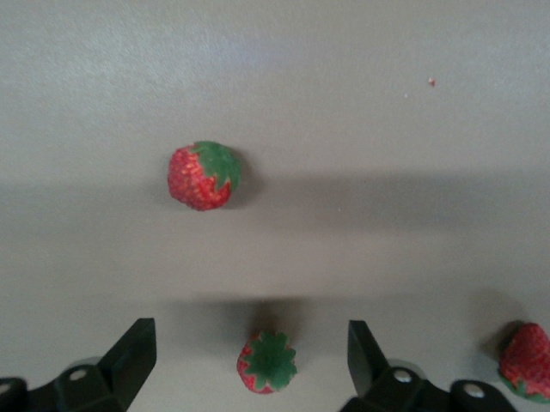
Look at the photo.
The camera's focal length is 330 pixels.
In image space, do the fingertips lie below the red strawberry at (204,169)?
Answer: Yes.
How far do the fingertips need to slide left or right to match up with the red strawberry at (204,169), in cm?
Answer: Left by 2.1 cm.
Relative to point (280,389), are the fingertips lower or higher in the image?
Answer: Higher.
